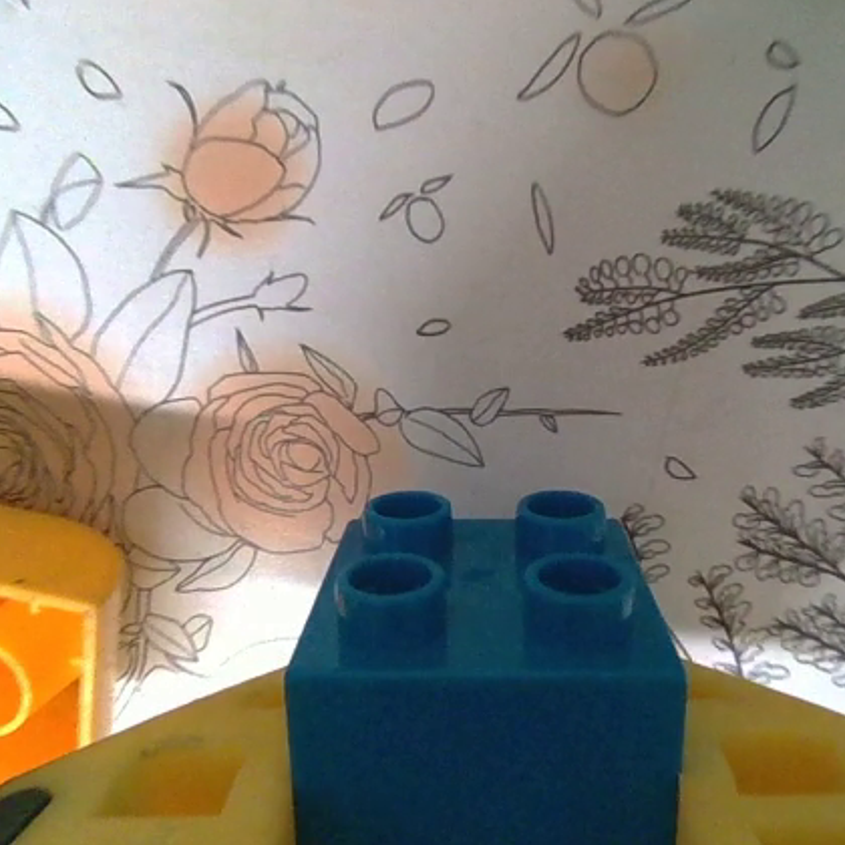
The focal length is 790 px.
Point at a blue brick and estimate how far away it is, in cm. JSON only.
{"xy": [487, 679], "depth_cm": 6.6}
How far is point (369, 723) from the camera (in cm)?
6.7
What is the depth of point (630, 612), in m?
0.07
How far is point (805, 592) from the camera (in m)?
0.10
